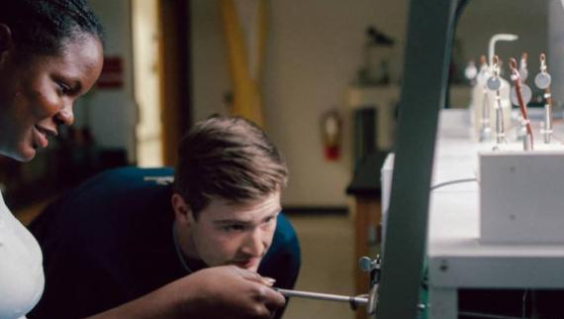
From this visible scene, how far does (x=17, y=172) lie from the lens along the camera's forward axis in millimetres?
4609

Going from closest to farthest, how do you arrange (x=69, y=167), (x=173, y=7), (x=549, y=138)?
1. (x=549, y=138)
2. (x=69, y=167)
3. (x=173, y=7)

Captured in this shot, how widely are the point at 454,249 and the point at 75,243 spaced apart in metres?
0.93

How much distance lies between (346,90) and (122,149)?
2.31 meters

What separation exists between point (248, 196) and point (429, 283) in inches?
22.2

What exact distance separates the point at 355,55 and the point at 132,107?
7.31 feet

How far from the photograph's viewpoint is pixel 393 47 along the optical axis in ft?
22.9

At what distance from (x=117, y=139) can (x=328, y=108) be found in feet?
7.18

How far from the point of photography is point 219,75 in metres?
7.30

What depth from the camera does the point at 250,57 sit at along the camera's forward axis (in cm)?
709

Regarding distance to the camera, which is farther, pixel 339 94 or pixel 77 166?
pixel 339 94

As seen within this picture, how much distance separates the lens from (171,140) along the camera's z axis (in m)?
7.14

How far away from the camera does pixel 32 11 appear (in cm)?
103

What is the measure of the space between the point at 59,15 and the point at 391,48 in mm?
6104

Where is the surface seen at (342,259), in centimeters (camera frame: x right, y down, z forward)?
(41, 67, 568)

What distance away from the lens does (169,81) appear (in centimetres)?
718

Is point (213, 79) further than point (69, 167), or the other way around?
point (213, 79)

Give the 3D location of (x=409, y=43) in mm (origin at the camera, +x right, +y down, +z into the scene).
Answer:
(110, -101, 735)

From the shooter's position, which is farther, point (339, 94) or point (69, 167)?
point (339, 94)

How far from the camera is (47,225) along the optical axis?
1.80 m

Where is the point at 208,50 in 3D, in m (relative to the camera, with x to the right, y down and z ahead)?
(-0.64, -0.95, 7.29)

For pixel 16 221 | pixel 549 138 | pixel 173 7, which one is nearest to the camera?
pixel 16 221

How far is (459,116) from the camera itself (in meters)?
2.62
